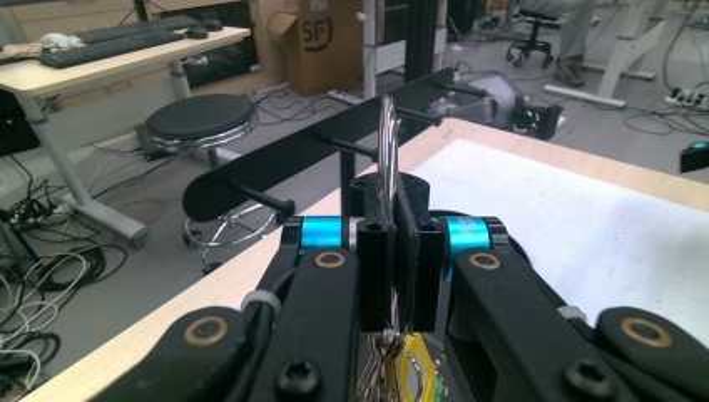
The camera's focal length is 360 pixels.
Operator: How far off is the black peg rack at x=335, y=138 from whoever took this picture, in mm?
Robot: 222
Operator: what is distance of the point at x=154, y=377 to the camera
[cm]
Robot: 4.9
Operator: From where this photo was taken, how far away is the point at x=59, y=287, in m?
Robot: 1.197
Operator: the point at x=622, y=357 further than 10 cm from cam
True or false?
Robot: false
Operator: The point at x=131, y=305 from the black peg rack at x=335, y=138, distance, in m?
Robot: 1.193
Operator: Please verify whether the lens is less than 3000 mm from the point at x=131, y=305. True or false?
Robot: true
